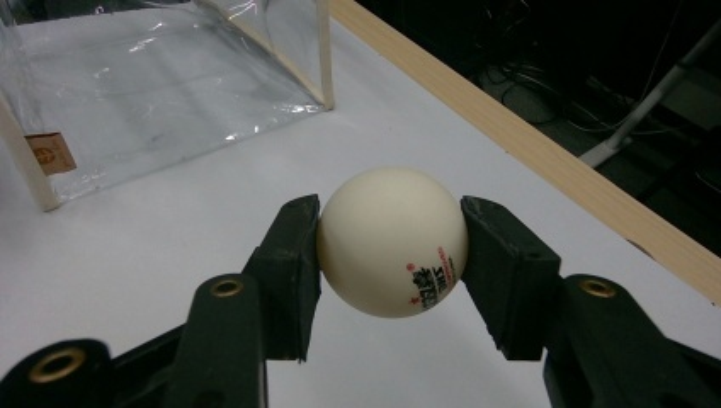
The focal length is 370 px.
range to the spot at (141, 182) = 28.2 cm
the spot at (482, 118) distance to camera = 43.4 cm
3D dist the spot at (97, 192) to the spot at (80, 147) = 5.6 cm
camera range to the spot at (604, 160) = 137.2 cm
distance the spot at (482, 118) to the spot at (604, 160) = 121.6 cm
